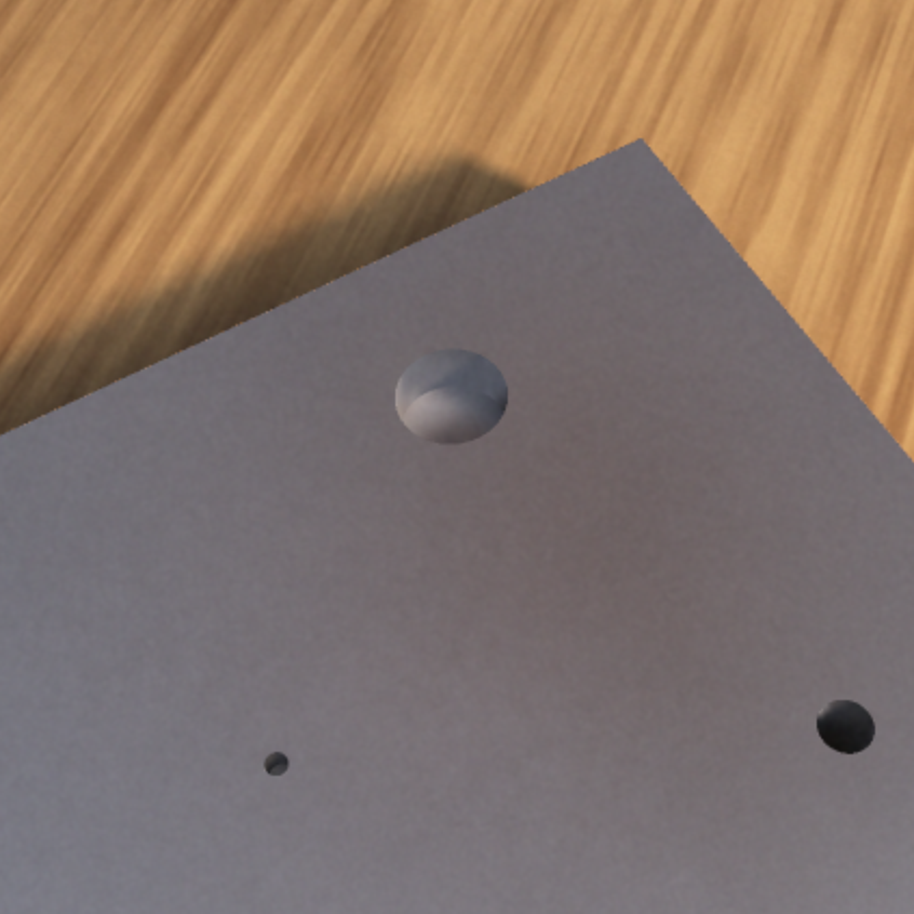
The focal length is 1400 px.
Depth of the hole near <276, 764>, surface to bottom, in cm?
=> 0.7
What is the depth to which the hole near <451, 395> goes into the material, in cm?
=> 1.4
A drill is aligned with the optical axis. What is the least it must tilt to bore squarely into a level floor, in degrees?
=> 31
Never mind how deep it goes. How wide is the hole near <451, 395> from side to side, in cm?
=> 2.3
